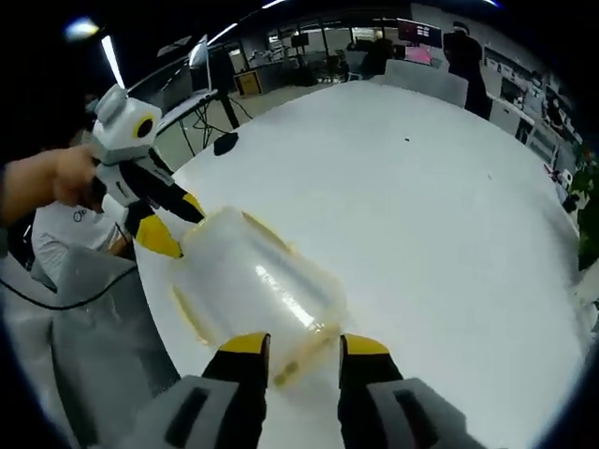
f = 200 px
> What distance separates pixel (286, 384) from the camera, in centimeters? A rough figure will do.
Pixel (286, 384) sits 16 cm from the camera.
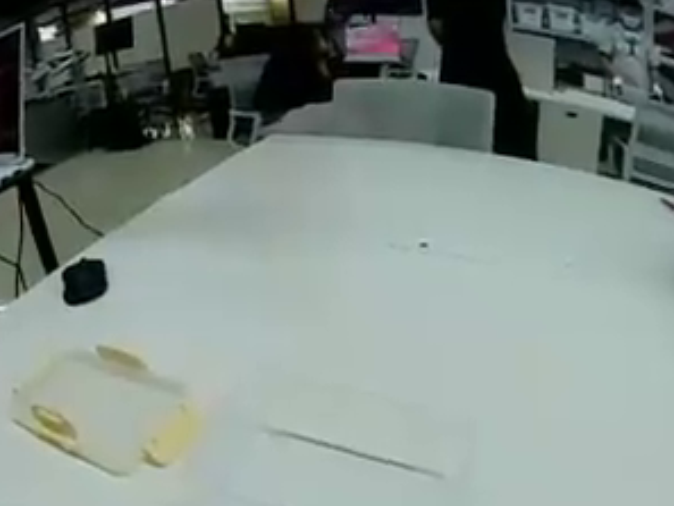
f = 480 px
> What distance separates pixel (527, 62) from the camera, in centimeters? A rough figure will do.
Pixel (527, 62) sits 261 cm from the camera.
